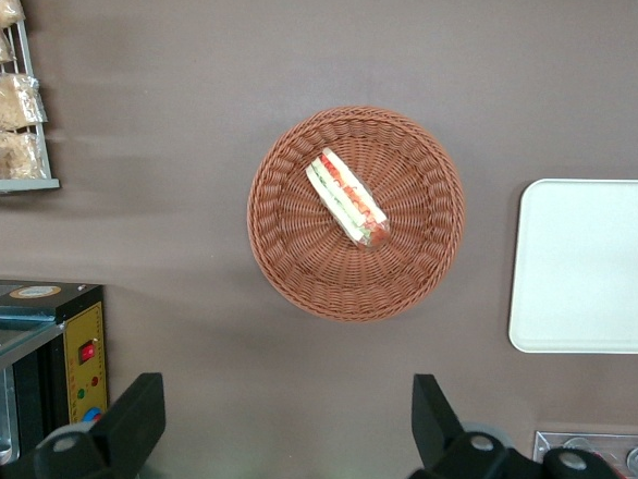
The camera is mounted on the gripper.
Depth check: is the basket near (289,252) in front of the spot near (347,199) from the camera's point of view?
no
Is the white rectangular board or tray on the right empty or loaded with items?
It is empty.
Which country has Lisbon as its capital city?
Lisbon is the capital of Portugal.
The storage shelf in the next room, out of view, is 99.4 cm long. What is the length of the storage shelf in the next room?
99.4 cm
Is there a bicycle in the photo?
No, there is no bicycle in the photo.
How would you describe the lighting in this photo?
Soft and fairly even
